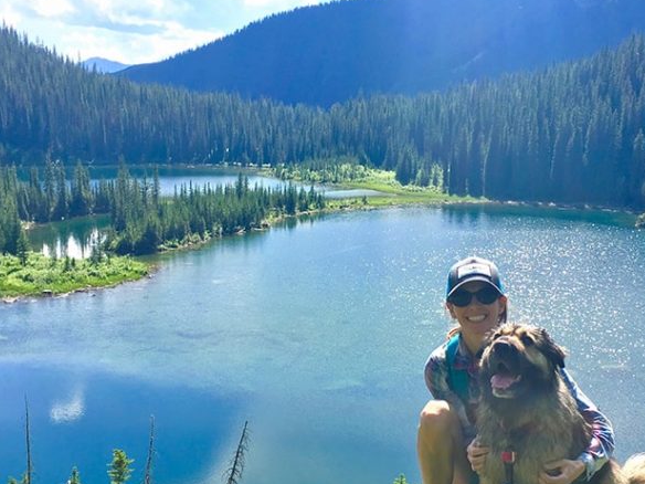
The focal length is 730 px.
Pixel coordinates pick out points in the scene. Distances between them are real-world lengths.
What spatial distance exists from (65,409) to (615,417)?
32131 millimetres

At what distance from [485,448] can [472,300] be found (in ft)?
4.31

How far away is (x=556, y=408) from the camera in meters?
5.24

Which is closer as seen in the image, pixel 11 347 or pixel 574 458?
pixel 574 458

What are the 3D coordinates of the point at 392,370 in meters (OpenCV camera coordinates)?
(4.65, 8.56, 47.73)

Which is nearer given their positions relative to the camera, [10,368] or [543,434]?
[543,434]

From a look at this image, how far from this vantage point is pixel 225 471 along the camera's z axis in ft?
119

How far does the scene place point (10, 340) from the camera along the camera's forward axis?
59.5 m

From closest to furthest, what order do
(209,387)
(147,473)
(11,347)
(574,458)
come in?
(574,458), (147,473), (209,387), (11,347)

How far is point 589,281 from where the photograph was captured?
228ft

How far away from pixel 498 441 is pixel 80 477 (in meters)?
36.1

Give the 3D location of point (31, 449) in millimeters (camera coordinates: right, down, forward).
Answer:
(-16014, 11505, 40695)

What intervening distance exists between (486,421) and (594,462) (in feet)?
2.69

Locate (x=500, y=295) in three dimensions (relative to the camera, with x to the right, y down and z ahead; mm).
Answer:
(1522, 462, 6148)

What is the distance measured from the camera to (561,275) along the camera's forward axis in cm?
7196

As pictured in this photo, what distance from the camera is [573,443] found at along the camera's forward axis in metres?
5.18

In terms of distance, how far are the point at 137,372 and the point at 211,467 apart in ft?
50.2

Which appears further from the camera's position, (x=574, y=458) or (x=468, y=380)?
(x=468, y=380)

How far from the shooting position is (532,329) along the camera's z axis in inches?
208

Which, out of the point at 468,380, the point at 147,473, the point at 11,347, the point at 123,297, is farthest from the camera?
the point at 123,297

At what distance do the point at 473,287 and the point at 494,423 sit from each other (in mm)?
1236

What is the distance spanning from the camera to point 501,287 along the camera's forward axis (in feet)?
21.0

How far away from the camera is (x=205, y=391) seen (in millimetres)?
46320
